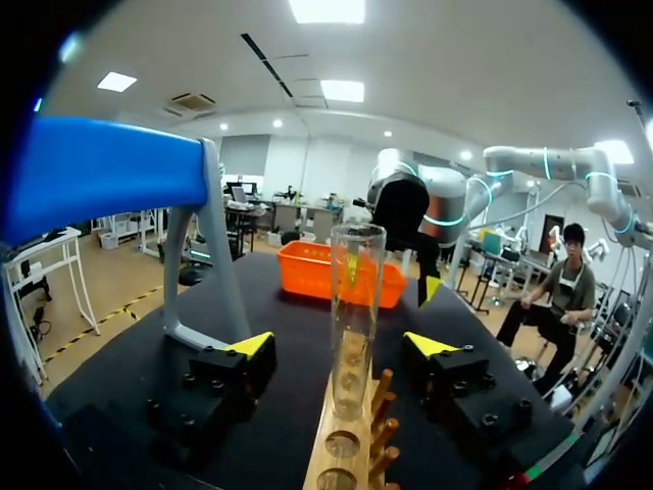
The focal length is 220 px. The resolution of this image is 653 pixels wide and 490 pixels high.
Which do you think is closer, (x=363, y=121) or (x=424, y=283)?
(x=424, y=283)

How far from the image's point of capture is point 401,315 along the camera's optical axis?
44.7cm

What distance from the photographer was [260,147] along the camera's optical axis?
5042 millimetres

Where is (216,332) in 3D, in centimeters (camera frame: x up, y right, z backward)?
(-12.2, -19.1, -29.1)

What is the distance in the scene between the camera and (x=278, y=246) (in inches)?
144.95

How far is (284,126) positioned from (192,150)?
5.000 m

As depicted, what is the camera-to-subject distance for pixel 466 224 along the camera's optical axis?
457mm

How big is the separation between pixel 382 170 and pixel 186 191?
1.171ft

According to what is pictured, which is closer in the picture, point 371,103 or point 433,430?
point 433,430

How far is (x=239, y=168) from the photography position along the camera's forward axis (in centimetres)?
522.2

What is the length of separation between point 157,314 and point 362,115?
393.8 centimetres

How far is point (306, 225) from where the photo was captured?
13.273ft

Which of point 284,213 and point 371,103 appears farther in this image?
point 284,213

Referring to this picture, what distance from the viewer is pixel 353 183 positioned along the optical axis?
197.14 inches

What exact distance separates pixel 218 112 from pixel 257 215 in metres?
3.086

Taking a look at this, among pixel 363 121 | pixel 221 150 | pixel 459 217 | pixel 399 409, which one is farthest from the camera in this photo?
pixel 221 150

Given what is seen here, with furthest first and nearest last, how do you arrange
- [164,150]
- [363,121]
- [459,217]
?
[363,121] > [459,217] > [164,150]

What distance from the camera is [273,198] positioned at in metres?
4.442

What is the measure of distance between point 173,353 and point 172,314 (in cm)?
5.8

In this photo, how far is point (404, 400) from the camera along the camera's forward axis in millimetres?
221

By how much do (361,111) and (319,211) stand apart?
6.479ft

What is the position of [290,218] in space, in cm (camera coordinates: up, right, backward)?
(66.1, -84.8, -384.0)

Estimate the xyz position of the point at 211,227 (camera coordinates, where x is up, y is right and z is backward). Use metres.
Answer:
(0.028, -0.126, -0.191)
